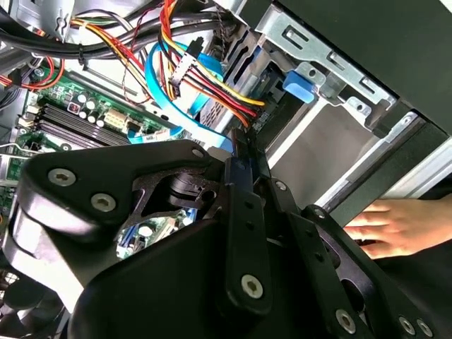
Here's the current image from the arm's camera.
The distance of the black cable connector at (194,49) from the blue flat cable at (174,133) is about 135mm.
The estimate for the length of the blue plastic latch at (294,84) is 17mm.
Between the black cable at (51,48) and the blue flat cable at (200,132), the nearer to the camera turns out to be the blue flat cable.
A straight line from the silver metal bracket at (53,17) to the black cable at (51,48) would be 22mm long.
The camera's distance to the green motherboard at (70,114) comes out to 286mm.
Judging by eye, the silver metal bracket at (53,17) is 204mm from the camera.
